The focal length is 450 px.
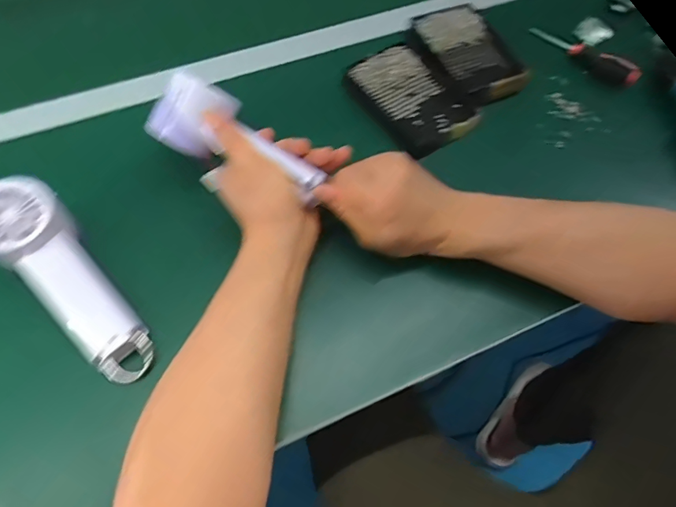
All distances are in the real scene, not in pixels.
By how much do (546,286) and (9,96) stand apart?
1065 millimetres

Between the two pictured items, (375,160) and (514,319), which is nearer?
(375,160)

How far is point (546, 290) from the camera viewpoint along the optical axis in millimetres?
408

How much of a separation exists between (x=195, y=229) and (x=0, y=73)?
2.363 feet

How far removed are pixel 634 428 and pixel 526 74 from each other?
2.423 feet

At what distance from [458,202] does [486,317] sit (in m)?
0.127

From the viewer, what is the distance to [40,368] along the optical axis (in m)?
0.490

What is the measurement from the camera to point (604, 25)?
1.953 feet

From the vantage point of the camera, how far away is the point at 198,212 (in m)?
0.493

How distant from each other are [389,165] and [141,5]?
0.797m

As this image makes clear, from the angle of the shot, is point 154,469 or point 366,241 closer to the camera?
point 154,469

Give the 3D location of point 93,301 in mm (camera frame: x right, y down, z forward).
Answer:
(-204, 40, 378)

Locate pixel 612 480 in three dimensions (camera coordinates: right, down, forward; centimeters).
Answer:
(53.7, 44.4, 88.4)

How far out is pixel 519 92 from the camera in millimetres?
511

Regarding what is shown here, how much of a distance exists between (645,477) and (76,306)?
3.334 ft

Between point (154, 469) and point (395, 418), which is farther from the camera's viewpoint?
point (395, 418)

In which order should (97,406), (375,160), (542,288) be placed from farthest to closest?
1. (97,406)
2. (542,288)
3. (375,160)

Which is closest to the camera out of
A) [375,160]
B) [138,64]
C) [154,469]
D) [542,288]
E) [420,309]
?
[154,469]

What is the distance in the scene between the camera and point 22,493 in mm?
450

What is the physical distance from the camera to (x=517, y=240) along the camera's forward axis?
37.9 centimetres

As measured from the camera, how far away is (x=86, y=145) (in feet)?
1.502

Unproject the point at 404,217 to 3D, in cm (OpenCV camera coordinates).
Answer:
(5.4, -2.9, 36.9)

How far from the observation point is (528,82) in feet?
1.680
